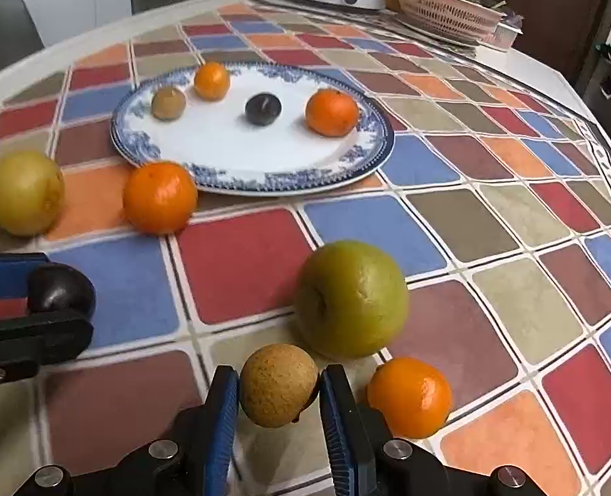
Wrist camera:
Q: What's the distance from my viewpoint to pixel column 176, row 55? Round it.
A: Roughly 16 in.
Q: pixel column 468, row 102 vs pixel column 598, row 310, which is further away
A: Pixel column 468, row 102.
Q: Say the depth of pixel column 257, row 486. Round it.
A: Roughly 5 in.
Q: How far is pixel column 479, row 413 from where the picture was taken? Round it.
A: Roughly 6 in.
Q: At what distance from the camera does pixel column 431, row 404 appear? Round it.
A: Roughly 5 in.
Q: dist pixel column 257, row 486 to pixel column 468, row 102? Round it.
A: Roughly 18 in.
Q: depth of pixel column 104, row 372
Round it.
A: Roughly 6 in.
